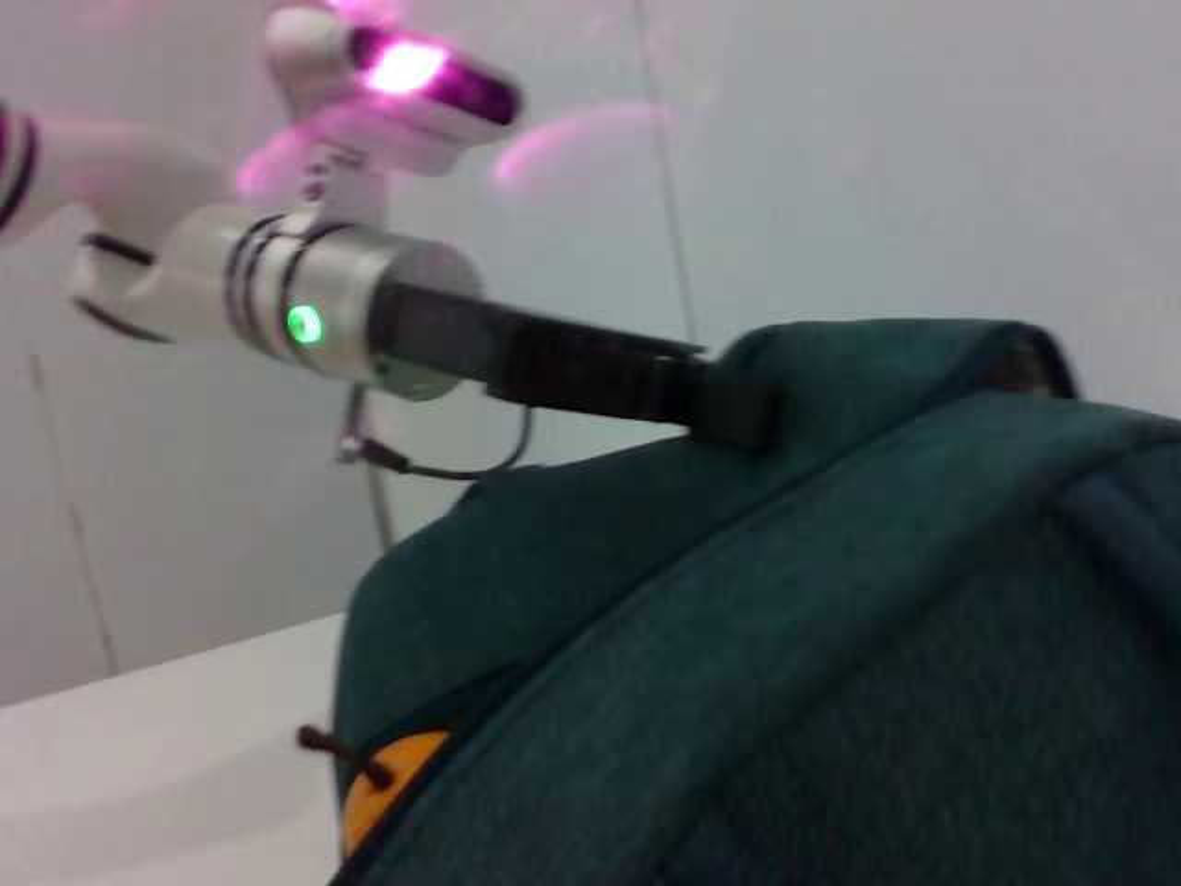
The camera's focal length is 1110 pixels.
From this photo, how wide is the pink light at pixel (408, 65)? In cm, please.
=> approx. 1.6 cm
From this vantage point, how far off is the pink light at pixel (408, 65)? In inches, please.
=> approx. 15.0 in
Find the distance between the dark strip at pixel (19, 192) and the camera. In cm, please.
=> approx. 42.9 cm
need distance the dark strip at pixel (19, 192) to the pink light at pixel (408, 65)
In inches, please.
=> approx. 6.5 in
